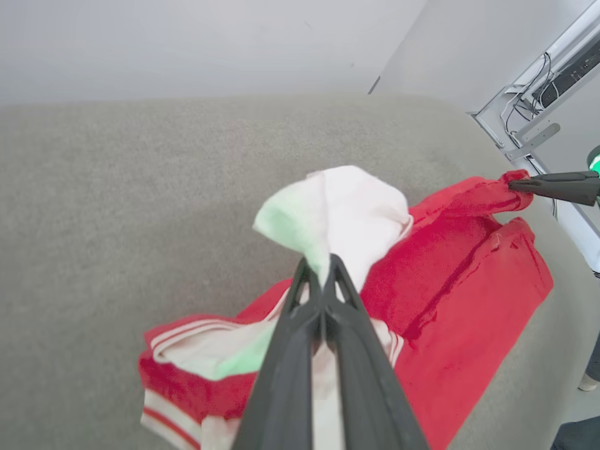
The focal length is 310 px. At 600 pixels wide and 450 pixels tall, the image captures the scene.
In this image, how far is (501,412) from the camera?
265 mm

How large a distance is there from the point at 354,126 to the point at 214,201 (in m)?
0.225

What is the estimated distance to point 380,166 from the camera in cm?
37.2

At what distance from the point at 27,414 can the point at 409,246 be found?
0.305m

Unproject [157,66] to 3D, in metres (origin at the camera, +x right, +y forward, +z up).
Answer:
(-0.189, 0.412, 0.210)

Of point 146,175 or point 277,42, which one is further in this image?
point 277,42

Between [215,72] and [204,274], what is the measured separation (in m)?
0.348

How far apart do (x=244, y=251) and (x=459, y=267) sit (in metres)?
0.233

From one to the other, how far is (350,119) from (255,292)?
0.274 m

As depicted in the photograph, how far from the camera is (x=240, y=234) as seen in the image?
25.9cm

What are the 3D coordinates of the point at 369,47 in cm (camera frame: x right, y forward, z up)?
(12.1, 52.2, 31.3)

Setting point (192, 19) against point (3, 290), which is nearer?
point (3, 290)

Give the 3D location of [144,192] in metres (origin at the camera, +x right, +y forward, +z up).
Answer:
(-0.124, 0.254, 0.026)

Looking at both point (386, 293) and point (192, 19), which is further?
point (192, 19)

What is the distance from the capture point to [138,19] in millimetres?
354

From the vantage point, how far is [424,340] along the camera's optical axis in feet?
0.862

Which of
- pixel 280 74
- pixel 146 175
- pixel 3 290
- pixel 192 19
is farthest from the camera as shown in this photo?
pixel 280 74

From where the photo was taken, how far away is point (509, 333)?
29.8 cm

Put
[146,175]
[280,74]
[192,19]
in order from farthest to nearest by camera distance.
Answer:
[280,74] > [192,19] > [146,175]

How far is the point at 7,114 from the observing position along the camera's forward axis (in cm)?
25.9

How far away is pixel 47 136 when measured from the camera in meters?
0.258

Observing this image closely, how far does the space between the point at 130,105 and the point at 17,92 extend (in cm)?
19.1

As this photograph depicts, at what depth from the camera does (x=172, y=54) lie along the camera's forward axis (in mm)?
406
